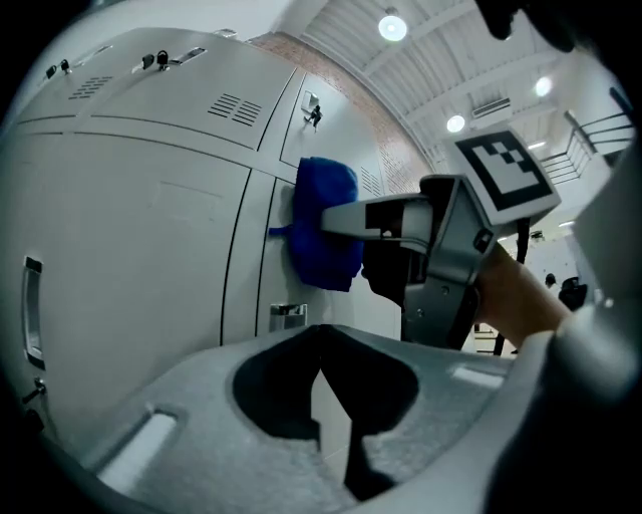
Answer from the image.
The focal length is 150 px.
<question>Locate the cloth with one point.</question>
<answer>(309, 245)</answer>
